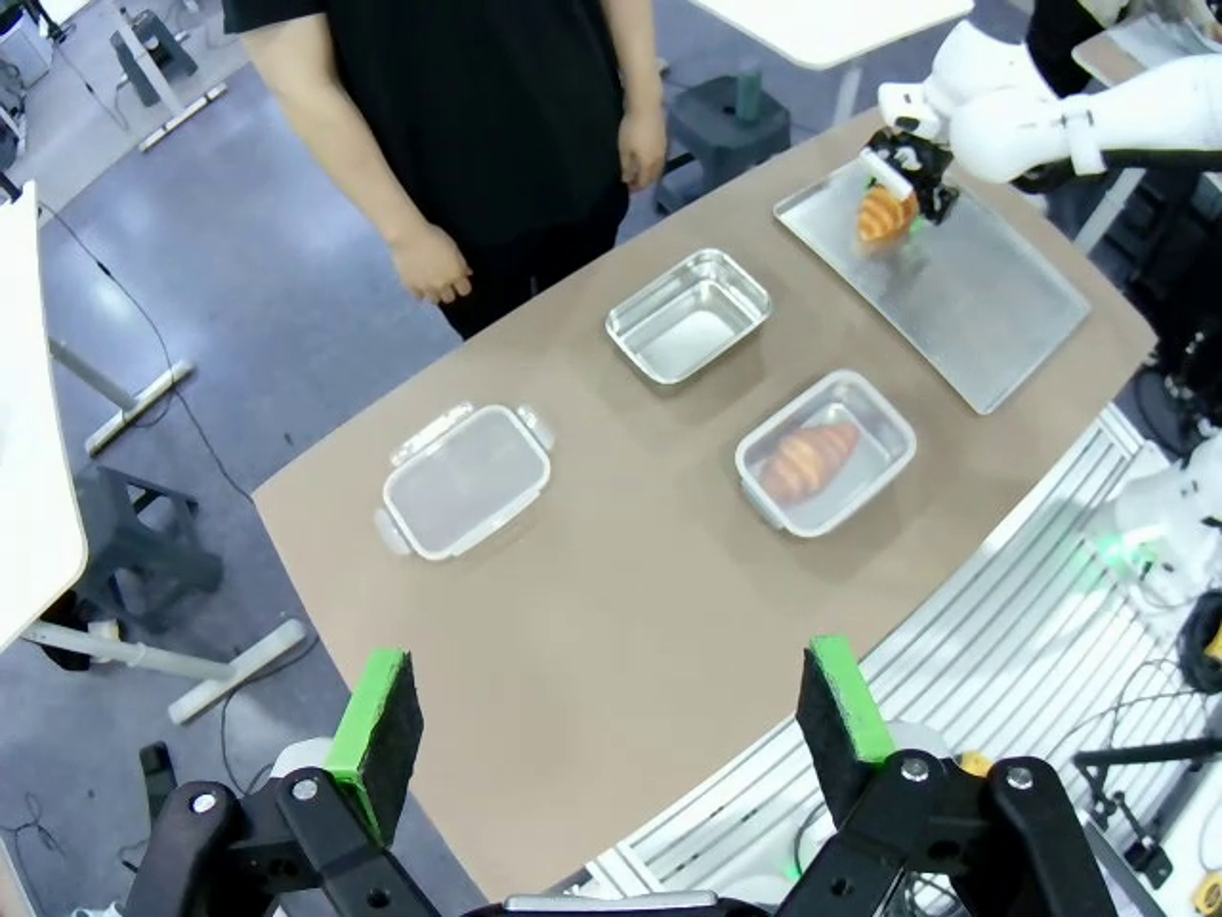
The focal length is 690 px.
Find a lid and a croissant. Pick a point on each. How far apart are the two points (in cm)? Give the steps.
Lid: pixel (472, 469), depth ≈ 80.4 cm
Croissant: pixel (812, 457), depth ≈ 75.3 cm
Offset across the image ≈ 38.8 cm
Depth offset = 80.4 - 75.3 = 5.1 cm
Distance = √(offset across the image² + depth offset²) = √(38.8² + 5.1²) = 39.1 cm
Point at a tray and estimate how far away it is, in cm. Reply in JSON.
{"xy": [974, 297], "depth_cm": 85.5}
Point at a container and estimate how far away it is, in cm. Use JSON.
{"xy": [842, 400], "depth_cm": 78.7}
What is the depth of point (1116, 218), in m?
1.927
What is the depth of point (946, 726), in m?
0.788
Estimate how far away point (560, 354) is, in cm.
85.9
